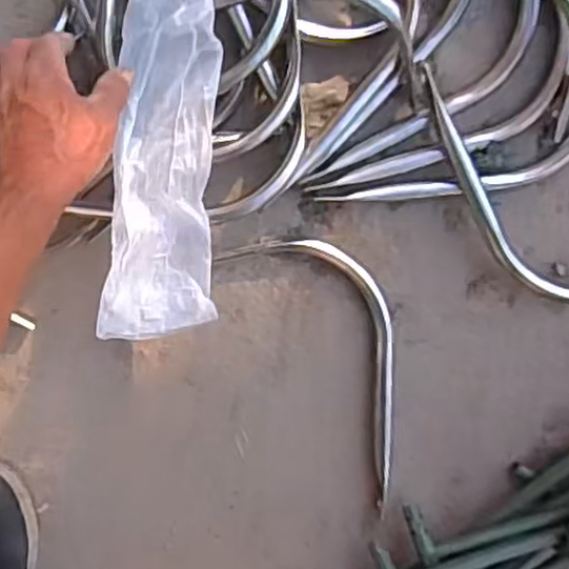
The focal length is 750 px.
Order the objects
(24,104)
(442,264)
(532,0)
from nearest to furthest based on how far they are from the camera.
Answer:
(24,104) < (532,0) < (442,264)

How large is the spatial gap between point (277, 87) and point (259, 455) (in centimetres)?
31.3

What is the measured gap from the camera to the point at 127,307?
21.84 inches

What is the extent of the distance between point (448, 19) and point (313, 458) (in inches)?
14.75

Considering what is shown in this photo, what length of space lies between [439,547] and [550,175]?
30.9 cm

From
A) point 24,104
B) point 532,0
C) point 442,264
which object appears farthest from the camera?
point 442,264

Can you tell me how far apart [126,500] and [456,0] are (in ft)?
1.636

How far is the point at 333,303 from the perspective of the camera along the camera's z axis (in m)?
0.640

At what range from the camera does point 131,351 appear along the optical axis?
64.7 centimetres

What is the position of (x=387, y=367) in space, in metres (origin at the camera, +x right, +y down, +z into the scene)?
(0.080, 0.064, 0.644)

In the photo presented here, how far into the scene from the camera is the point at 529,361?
0.669 m

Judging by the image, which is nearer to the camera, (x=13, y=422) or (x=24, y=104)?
(x=24, y=104)

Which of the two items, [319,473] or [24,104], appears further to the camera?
[319,473]

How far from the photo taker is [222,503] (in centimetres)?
68.3

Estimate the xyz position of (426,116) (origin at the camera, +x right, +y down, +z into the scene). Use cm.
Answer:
(11.0, -13.3, 59.8)

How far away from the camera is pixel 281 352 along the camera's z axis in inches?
25.76

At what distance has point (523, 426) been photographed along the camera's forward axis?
2.233ft

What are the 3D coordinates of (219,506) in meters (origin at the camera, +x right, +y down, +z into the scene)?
(-0.060, 0.188, 0.684)

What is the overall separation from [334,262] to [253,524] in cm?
24.1

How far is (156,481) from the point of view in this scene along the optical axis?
67.8 cm

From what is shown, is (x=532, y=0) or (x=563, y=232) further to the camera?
(x=563, y=232)

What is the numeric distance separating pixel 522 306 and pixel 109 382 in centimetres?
34.6

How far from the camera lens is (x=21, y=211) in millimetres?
413
